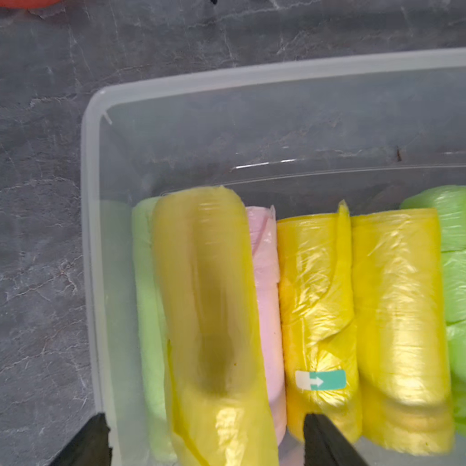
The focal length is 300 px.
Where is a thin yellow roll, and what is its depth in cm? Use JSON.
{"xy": [395, 238], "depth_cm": 17.1}
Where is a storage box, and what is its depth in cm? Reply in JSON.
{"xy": [371, 129], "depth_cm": 20.5}
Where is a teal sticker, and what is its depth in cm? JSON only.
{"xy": [308, 380], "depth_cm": 17.7}
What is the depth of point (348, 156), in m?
0.23
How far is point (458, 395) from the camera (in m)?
0.18
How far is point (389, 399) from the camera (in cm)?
17.8
